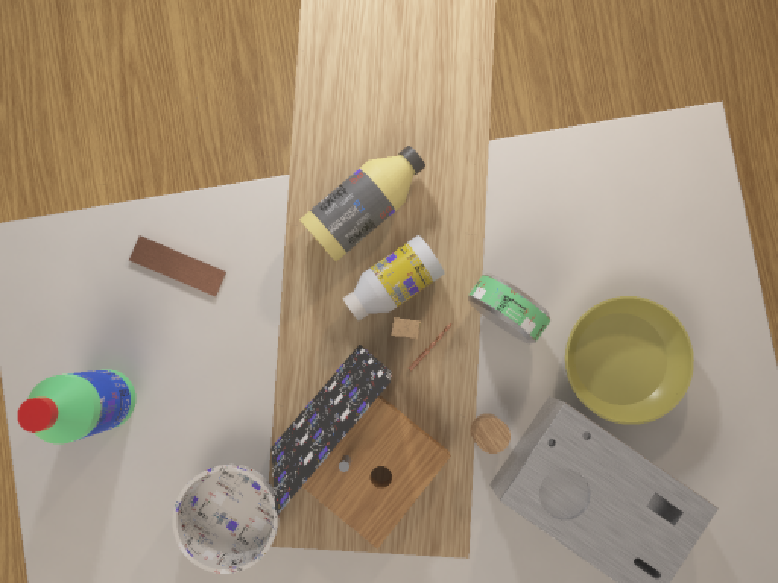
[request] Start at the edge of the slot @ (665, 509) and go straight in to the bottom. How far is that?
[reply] ~0.030 m.
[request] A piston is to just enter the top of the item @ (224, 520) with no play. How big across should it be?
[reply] ~0.099 m.
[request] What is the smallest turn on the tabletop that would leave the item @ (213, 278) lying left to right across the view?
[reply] ~23 degrees.
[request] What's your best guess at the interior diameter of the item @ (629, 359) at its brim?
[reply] ~0.131 m.
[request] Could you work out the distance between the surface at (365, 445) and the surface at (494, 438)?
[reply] ~0.135 m.
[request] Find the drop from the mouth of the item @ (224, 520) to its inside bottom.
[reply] ~0.035 m.
